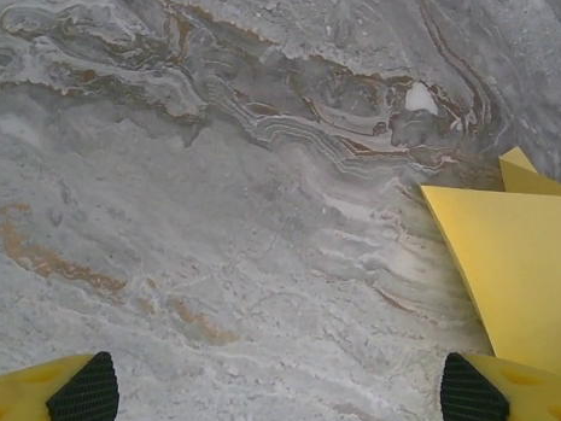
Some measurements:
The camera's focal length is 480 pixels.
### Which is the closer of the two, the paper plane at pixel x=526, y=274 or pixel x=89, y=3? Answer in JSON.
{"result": "pixel x=89, y=3"}

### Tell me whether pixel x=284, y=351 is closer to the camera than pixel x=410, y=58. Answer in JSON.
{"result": true}

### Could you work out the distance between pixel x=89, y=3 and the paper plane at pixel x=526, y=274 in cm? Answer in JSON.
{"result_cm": 24.4}

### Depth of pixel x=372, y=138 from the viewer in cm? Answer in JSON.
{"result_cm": 25.0}

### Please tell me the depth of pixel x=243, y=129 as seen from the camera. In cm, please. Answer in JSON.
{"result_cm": 22.5}

